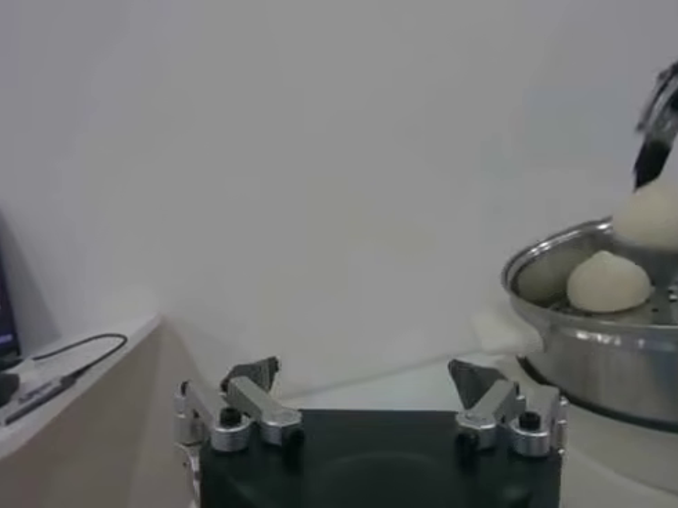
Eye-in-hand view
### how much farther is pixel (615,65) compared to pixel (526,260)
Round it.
6 in

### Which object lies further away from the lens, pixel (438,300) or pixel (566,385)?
Pixel (438,300)

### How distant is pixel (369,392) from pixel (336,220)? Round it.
11 in

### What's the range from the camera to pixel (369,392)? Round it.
28 in

